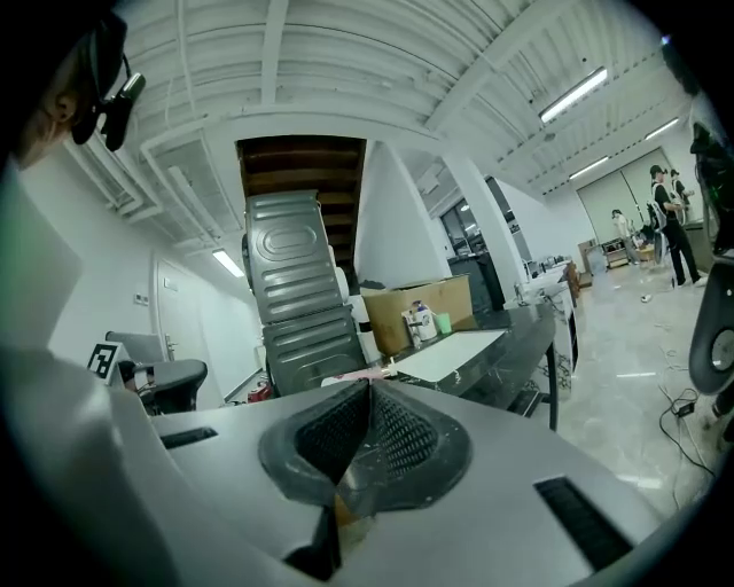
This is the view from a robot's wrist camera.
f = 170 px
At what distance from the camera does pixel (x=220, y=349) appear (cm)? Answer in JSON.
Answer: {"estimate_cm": 249}
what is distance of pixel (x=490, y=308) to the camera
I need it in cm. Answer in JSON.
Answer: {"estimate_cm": 162}
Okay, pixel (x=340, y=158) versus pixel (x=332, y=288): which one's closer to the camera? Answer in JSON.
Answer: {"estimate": "pixel (x=332, y=288)"}
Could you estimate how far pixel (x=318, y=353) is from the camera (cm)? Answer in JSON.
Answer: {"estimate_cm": 90}
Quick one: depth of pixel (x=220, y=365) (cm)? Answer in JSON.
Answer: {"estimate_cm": 233}
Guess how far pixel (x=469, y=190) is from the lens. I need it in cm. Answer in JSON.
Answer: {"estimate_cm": 164}
